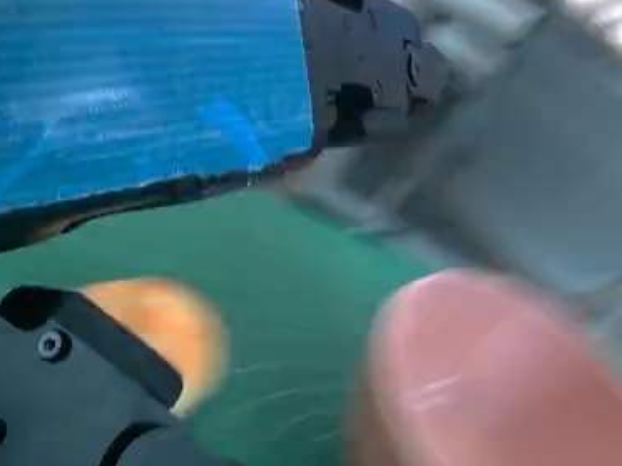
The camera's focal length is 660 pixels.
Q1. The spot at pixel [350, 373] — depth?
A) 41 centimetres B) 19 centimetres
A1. A

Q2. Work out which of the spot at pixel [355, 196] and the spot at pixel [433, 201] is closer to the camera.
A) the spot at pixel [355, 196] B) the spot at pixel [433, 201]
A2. B

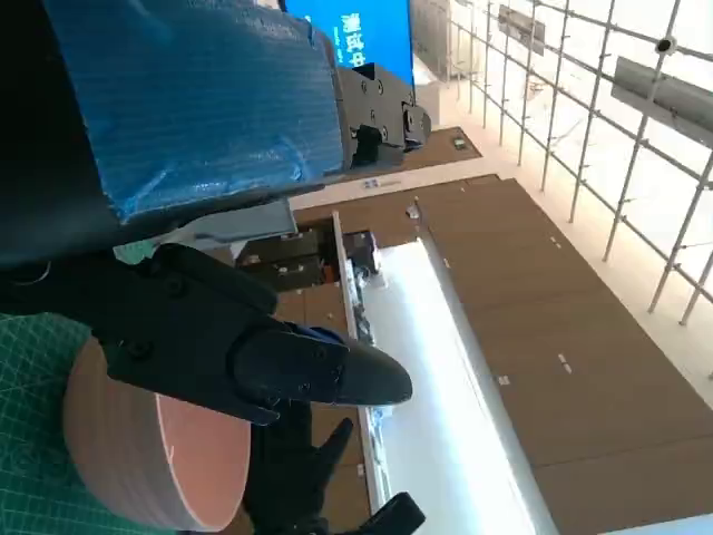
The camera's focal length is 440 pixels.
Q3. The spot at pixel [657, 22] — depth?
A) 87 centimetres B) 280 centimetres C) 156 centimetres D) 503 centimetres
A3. B

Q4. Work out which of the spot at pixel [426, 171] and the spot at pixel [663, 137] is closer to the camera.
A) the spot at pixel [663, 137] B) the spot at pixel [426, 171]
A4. A

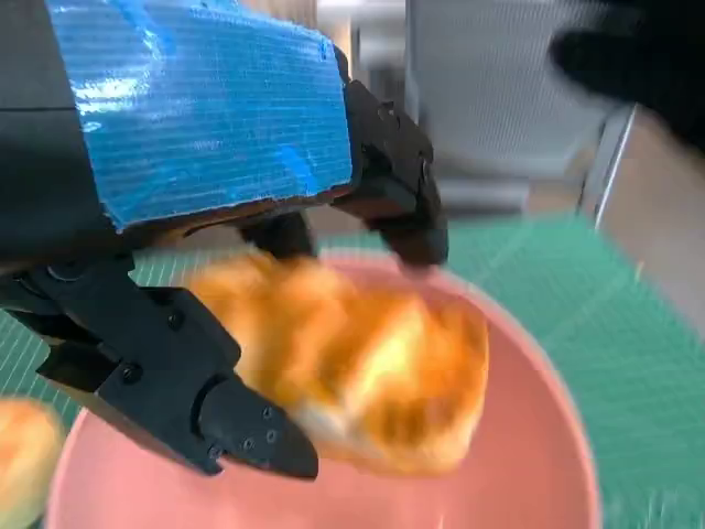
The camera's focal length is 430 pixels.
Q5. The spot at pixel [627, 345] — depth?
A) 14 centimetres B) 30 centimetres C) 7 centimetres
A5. B

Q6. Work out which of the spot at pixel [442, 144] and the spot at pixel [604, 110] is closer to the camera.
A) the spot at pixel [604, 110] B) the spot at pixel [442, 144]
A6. A

